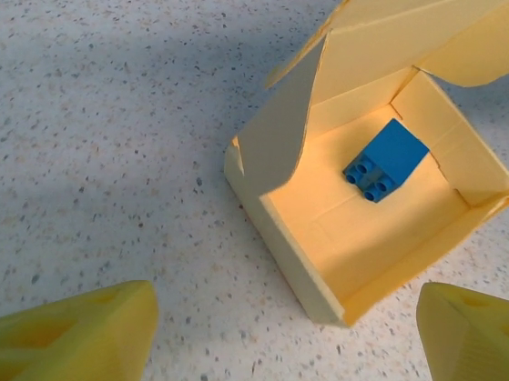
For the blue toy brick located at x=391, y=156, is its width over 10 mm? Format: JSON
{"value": true}

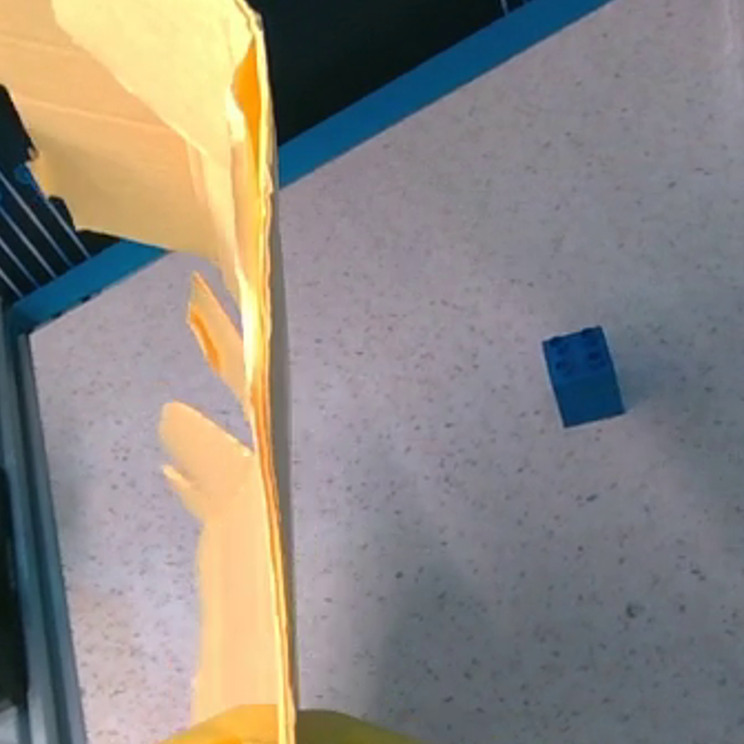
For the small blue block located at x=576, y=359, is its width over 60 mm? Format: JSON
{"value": false}

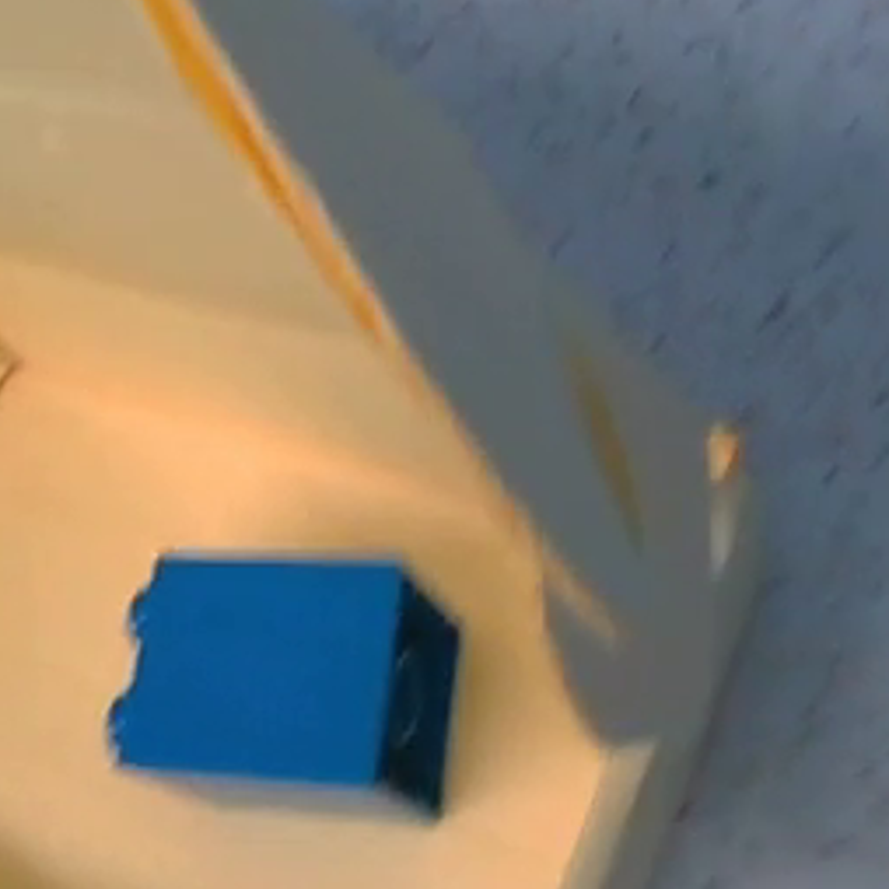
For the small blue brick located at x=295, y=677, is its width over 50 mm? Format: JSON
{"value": false}

